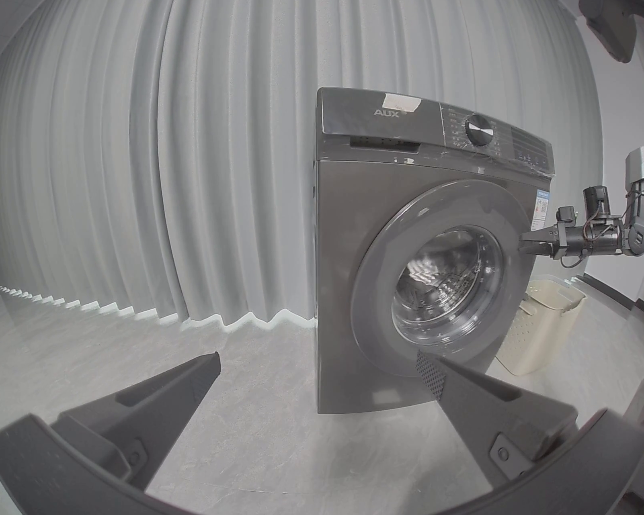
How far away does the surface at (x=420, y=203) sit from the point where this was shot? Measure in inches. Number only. 13.7
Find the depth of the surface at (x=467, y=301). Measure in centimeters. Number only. 51.5
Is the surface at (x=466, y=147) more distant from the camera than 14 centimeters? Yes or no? Yes
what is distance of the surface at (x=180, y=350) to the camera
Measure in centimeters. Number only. 78.4
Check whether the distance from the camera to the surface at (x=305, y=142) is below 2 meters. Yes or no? Yes
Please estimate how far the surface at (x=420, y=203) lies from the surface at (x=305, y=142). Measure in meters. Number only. 0.560
